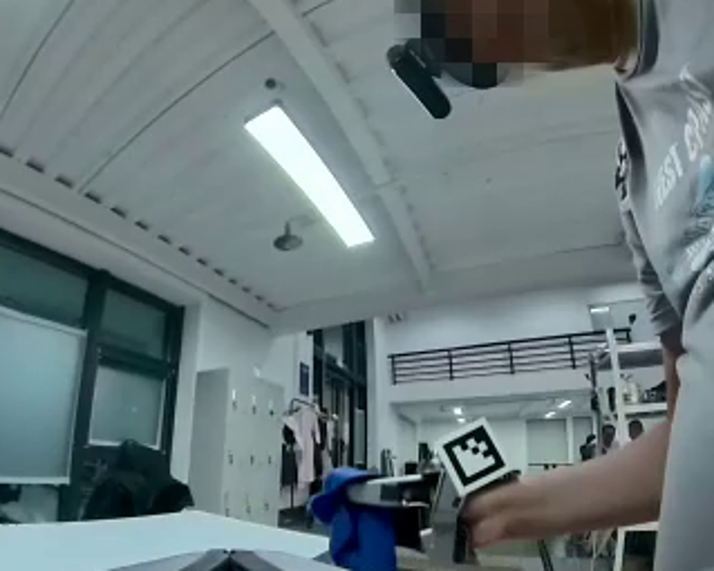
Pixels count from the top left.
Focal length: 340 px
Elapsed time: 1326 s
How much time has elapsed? The elapsed time is 1326 s.
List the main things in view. Person, lockers, ceiling light, clothes rack, blue cloth, square marker, railing, windows
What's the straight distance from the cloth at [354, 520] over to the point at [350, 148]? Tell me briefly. approx 221 centimetres
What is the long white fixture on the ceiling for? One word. Lighting
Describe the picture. A person in a grey printed T-shirt reaches out over a white surface beside a blue cloth, in a large room with lockers, hanging clothes and a railed upper level.
